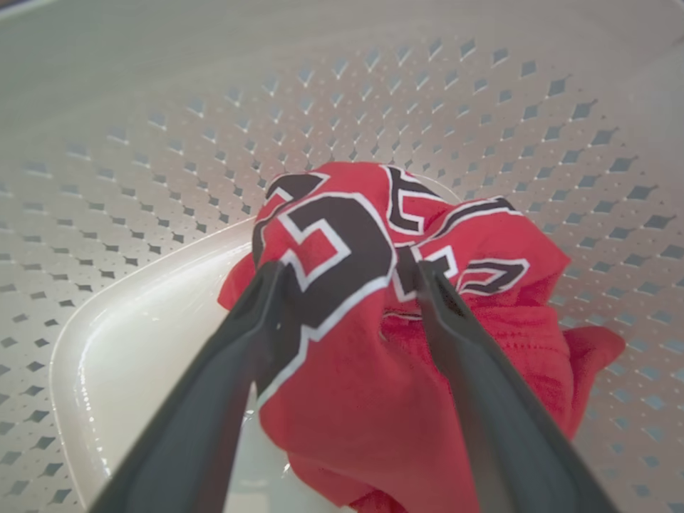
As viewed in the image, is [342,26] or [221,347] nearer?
[221,347]

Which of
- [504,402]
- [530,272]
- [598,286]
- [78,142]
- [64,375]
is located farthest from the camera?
[64,375]

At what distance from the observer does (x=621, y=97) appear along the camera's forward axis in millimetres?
108

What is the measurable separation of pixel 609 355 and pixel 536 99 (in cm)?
11.4

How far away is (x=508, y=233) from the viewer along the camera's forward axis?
4.61 inches

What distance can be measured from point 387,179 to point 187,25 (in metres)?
0.072

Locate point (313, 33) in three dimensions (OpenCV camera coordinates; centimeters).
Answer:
(-0.9, -6.8, 10.4)

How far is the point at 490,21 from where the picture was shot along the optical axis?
0.110 meters

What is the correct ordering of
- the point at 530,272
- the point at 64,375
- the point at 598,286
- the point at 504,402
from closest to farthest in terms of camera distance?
1. the point at 504,402
2. the point at 530,272
3. the point at 598,286
4. the point at 64,375

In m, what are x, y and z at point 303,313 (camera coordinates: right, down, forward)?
(-0.010, 0.016, 0.099)

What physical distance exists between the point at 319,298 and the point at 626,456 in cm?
15.4

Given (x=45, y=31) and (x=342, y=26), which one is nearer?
(x=45, y=31)

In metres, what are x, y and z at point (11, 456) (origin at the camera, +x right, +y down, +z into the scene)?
(-0.138, 0.084, 0.146)

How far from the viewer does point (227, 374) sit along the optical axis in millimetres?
72

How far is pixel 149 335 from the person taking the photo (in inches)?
7.75

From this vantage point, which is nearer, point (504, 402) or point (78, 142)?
point (504, 402)

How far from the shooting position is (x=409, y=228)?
0.123 m

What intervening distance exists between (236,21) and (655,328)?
0.188 m

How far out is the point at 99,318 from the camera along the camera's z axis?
18.8 cm

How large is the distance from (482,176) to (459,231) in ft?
0.253

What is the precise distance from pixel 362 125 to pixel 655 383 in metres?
0.167

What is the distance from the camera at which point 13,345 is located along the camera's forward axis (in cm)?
15.1

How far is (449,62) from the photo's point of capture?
0.413 feet
